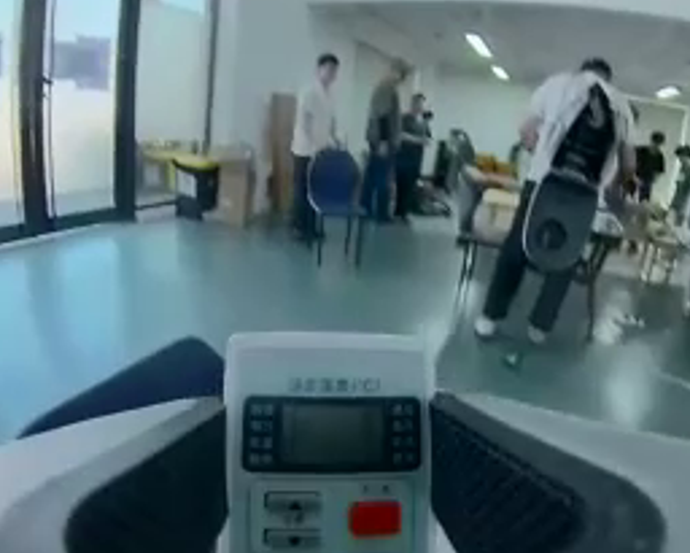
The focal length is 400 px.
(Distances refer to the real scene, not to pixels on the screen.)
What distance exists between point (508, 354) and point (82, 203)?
10.132 ft

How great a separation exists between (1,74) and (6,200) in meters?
0.856

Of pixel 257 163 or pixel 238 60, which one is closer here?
pixel 238 60

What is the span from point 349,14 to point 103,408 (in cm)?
498.8

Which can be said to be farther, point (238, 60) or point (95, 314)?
point (238, 60)

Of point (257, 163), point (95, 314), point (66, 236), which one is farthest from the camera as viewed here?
point (257, 163)

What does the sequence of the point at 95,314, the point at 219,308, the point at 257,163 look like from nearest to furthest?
the point at 95,314, the point at 219,308, the point at 257,163

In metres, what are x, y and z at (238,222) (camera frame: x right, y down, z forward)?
(-0.935, -0.459, 3.476)

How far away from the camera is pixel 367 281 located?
109.93 inches

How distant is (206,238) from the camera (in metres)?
3.067

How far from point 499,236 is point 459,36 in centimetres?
325.6

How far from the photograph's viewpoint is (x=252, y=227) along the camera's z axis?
11.358 feet

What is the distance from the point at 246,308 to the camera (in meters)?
2.252

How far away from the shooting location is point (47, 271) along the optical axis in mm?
2177

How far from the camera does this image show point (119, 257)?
253.4 centimetres

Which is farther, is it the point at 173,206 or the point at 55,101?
the point at 173,206

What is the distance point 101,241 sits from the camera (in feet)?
8.820

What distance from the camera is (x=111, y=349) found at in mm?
1712

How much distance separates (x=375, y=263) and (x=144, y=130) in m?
2.182

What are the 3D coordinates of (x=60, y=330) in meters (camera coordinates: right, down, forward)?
(-1.349, 0.304, 1.726)

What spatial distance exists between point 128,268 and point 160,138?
1.360m

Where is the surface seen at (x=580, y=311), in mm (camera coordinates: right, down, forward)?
(1663, 290, 2722)

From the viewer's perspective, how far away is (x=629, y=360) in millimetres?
2138
